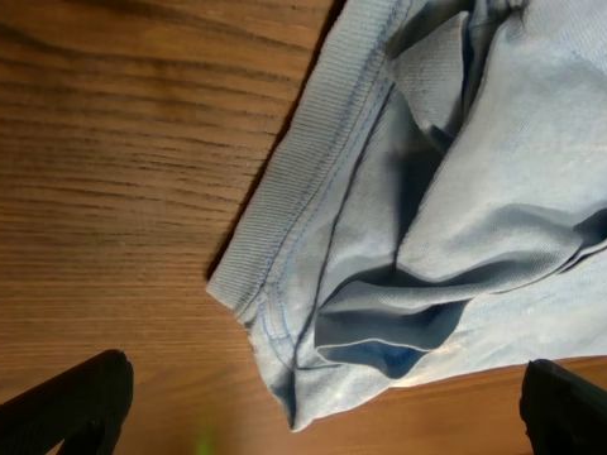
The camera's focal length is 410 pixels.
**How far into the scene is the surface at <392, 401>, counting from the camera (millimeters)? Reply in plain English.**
The camera sees the surface at <392, 401> at a depth of 266mm.

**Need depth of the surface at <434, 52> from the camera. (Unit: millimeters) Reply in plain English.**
The distance between the lens and the surface at <434, 52> is 97mm.

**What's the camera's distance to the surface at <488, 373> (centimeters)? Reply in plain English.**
The distance from the camera to the surface at <488, 373> is 26.2cm.

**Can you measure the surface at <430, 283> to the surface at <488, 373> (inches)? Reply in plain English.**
The distance from the surface at <430, 283> to the surface at <488, 373> is 6.0in.

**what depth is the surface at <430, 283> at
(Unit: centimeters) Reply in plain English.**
The surface at <430, 283> sits 15.2cm from the camera.

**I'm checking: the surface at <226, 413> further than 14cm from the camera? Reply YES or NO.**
YES

